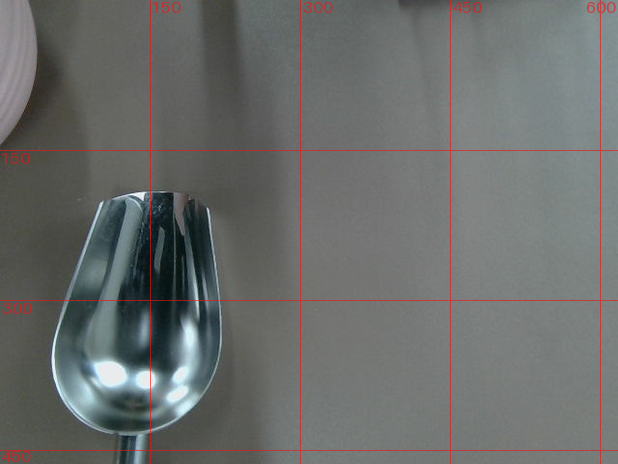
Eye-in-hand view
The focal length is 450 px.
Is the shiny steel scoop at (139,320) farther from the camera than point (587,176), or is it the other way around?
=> point (587,176)
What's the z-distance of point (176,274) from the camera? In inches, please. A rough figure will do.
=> 11
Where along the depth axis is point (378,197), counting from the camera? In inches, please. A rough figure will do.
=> 12
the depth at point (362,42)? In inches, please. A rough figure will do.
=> 12
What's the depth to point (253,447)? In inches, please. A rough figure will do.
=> 12
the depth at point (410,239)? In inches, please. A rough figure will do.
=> 12
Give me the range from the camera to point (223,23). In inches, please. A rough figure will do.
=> 12
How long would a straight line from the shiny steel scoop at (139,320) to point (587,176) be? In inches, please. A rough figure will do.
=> 12
